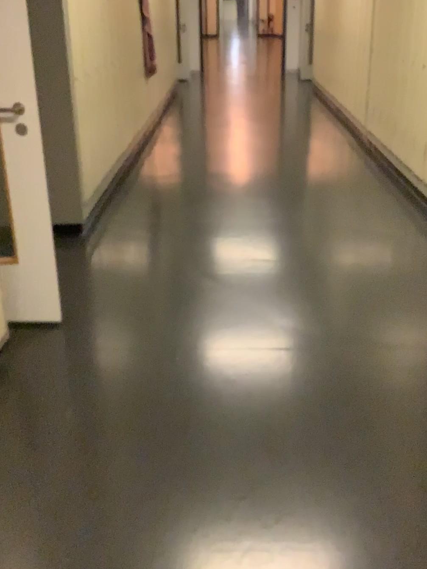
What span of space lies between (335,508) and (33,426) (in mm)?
1094

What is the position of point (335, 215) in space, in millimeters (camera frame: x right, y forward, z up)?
(841, 4691, 473)

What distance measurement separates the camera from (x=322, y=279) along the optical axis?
3648 millimetres

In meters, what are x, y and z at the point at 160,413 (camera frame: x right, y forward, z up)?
(-0.19, 2.52, -0.47)

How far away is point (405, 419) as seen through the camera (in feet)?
8.04

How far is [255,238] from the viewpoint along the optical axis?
4282mm

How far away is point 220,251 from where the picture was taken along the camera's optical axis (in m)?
4.09

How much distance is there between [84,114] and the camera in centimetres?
438

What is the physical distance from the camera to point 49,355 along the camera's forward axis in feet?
9.60

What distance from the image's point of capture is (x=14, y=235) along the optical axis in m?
2.96

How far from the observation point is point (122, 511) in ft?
6.69

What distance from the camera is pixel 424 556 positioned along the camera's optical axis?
6.09 ft

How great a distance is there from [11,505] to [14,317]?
44.8 inches

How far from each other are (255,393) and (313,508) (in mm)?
652

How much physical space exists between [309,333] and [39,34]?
84.2 inches

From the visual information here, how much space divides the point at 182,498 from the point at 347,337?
1.24m

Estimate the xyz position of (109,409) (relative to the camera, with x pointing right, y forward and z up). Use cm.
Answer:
(-38, 254, -46)

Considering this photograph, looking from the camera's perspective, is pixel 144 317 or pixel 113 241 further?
pixel 113 241

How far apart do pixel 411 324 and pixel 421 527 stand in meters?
1.33
